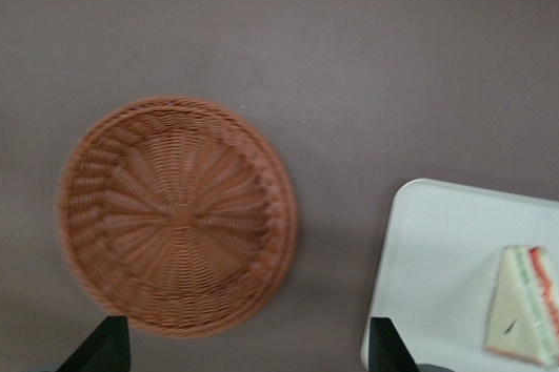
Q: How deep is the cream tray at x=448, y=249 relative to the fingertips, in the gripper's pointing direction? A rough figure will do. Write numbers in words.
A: thirty-five centimetres
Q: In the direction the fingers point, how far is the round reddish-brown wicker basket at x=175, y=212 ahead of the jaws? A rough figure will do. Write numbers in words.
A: thirty-seven centimetres
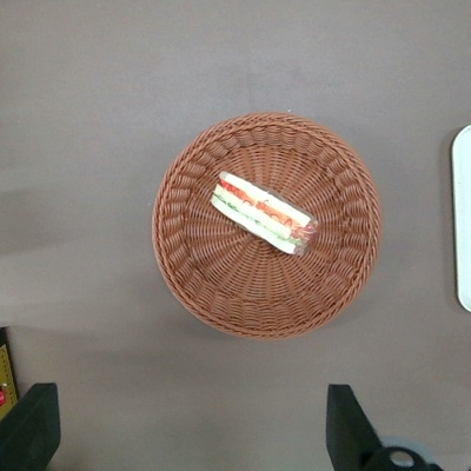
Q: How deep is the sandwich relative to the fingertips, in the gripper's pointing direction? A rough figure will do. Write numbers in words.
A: thirty-eight centimetres
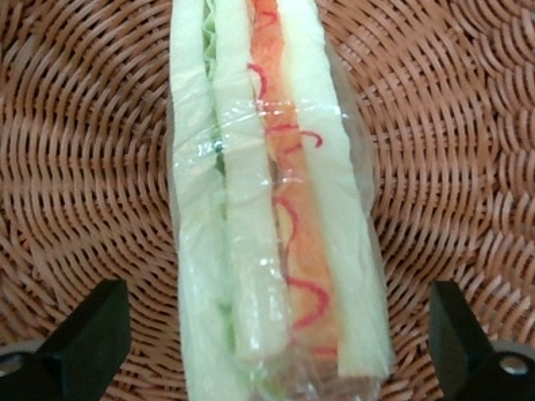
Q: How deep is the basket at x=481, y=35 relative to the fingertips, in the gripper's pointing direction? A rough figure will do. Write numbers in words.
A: six centimetres
